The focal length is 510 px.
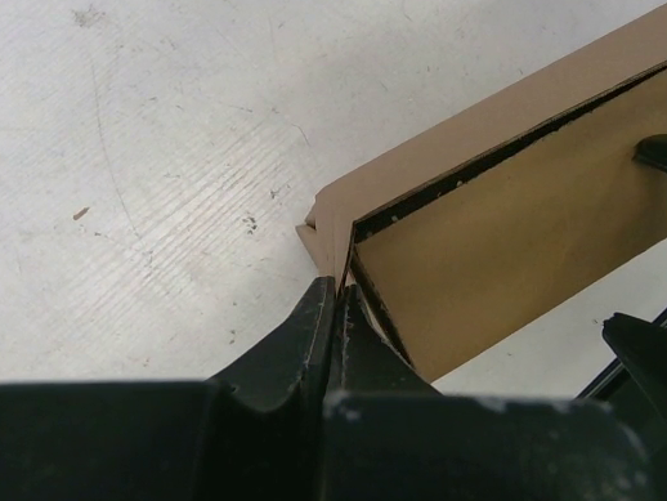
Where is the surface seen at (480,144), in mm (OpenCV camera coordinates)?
(52, -38, 177)

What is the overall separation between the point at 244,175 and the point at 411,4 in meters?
0.172

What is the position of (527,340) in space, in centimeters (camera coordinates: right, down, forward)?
(14.8, 6.9, 38.3)

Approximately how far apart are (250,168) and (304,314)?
252mm

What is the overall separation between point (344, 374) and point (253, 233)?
27.9 centimetres

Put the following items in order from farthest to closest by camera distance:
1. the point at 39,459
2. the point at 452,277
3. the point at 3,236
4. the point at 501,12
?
the point at 501,12 → the point at 3,236 → the point at 452,277 → the point at 39,459

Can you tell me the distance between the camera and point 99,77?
0.336 metres

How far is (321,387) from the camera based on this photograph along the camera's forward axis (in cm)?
7.8

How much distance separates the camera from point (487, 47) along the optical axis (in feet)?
1.197

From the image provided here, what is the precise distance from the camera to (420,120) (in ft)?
1.188

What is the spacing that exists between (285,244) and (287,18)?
6.16 inches

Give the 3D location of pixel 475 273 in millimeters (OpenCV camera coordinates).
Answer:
(54, 9, 190)

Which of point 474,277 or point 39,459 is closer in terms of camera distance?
point 39,459

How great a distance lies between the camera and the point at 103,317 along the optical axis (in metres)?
0.345

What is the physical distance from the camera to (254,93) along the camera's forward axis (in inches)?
13.69

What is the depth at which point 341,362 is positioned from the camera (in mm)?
87

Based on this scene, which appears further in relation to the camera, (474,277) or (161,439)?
(474,277)

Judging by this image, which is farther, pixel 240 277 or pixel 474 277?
pixel 240 277

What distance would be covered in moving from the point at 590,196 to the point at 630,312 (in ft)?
0.818

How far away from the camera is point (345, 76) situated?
0.354 meters

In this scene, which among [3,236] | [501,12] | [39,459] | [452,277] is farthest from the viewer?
[501,12]

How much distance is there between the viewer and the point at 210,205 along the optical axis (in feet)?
1.145
